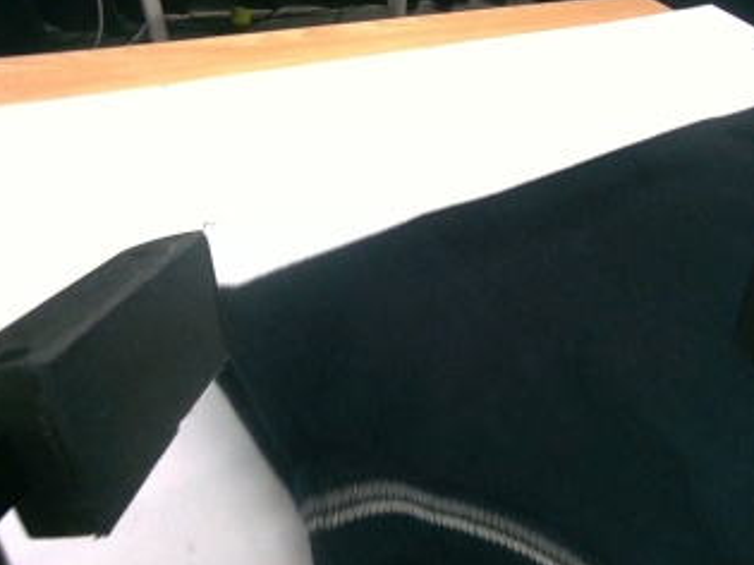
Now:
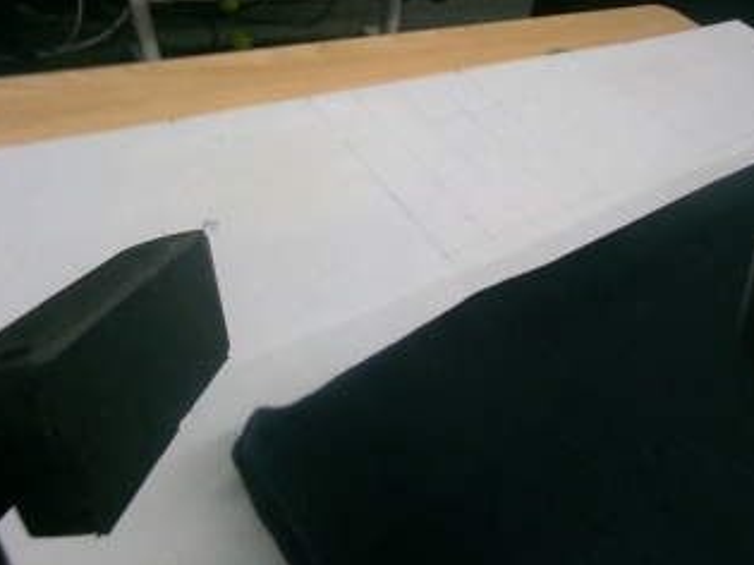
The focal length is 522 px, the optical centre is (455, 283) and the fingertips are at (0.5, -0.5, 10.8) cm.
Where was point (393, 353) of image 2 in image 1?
[343, 255]
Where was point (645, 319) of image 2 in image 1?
[581, 244]
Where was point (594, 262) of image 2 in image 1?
[535, 195]
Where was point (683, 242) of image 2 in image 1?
[625, 182]
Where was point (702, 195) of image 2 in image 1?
[648, 144]
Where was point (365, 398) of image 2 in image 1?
[314, 289]
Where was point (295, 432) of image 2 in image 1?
[255, 319]
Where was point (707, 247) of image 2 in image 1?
[648, 188]
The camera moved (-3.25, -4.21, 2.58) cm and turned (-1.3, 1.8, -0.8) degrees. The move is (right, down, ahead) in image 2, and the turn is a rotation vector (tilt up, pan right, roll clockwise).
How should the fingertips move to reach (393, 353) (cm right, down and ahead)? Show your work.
In image 1: (343, 255)
Lens distortion: small
Corrected for the turn = (343, 255) rotated by (1.3, -1.8, 0.8) degrees = (326, 241)
Parallax in y = 241 - 353 = -112 px
Pixels from centre = 241 - 283 = -42 px
Depth = (focal length × move down - pixels from centre × move ahead) / parallax = (522 × (-4.21) - (-42) × 2.58) / (-112) = (-2197.62 - (-108.36)) / (-112) = -2089.26 / (-112) = 18.7 cm
Right of the camera = (x - centre x) × depth / focal length = (393 - 455) × 18.7 / 522 = -2.2 cm
Down from the camera = (y - centre y) × depth / focal length = (353 - 283) × 18.7 / 522 = 2.5 cm
From the fingertips = (right, down, depth) - fingertips = (-2.2, 2.5, 18.7) - (0.5, -0.5, 10.8) = (-2.7, 3.0, 7.9) cm
Would the fingertips close on that exact spot? no
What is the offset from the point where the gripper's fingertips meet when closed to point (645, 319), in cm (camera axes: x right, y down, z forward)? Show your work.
In image 1: (581, 244)
Lens distortion: small
Corrected for the turn = (581, 244) rotated by (1.3, -1.8, 0.8) degrees = (565, 234)
Parallax in y = 234 - 319 = -85 px
Pixels from centre = 234 - 283 = -49 px
Depth = (focal length × move down - pixels from centre × move ahead) / parallax = (522 × (-4.21) - (-49) × 2.58) / (-85) = (-2197.62 - (-126.42)) / (-85) = -2071.2 / (-85) = 24.4 cm
Right of the camera = (x - centre x) × depth / focal length = (645 - 455) × 24.4 / 522 = 8.9 cm
Down from the camera = (y - centre y) × depth / focal length = (319 - 283) × 24.4 / 522 = 1.7 cm
From the fingertips = (right, down, depth) - fingertips = (8.9, 1.7, 24.4) - (0.5, -0.5, 10.8) = (8.4, 2.2, 13.6) cm
Would the fingertips close on that exact spot? no
